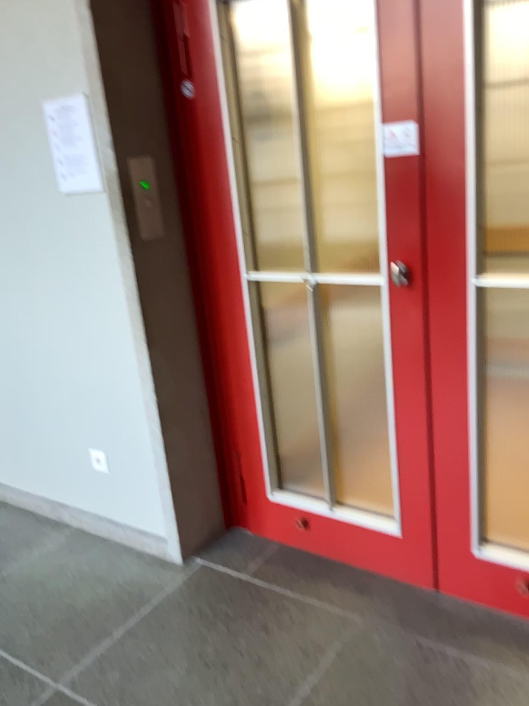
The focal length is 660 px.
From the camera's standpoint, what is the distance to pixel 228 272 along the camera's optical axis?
2.30 meters

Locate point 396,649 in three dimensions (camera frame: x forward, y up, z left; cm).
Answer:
(201, -90, -40)

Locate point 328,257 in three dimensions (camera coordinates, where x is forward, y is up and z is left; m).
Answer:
(2.19, 0.32, -0.21)

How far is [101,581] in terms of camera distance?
2486mm

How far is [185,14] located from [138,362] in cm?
115

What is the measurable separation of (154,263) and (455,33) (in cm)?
116

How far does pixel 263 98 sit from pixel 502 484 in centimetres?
194

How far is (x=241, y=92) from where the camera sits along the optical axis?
2421mm

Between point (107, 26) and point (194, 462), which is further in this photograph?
point (194, 462)

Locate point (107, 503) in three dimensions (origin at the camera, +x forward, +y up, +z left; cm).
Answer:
(275, -63, 66)

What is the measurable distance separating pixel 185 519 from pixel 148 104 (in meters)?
1.49

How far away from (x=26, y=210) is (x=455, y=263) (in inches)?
63.0

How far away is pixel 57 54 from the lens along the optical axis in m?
2.14

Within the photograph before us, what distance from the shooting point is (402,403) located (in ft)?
6.67

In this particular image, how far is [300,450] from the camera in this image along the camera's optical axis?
285 cm

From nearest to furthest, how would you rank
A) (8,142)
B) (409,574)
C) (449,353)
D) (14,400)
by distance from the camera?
(449,353) → (409,574) → (8,142) → (14,400)

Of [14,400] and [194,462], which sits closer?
[194,462]

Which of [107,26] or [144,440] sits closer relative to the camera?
[107,26]

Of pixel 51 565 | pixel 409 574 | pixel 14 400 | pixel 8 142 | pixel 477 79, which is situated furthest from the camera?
pixel 14 400

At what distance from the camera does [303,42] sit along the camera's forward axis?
6.33ft

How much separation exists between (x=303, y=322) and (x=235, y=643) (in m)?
1.24

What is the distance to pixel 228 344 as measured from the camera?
239 cm

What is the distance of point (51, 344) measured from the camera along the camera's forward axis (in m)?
2.64
